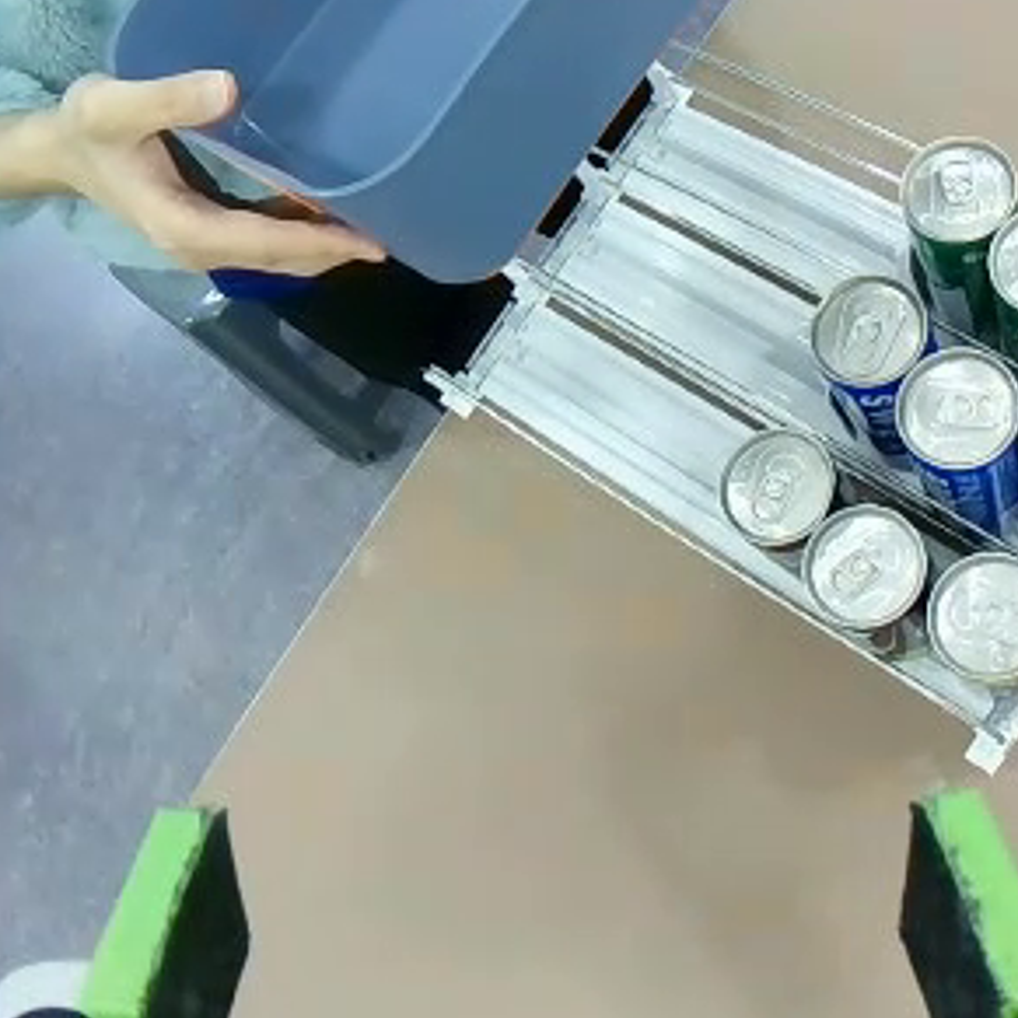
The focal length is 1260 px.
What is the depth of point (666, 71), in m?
0.740
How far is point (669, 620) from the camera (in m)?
0.661
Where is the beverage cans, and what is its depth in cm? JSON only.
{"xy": [960, 421], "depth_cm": 49.1}
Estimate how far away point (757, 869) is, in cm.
60.6
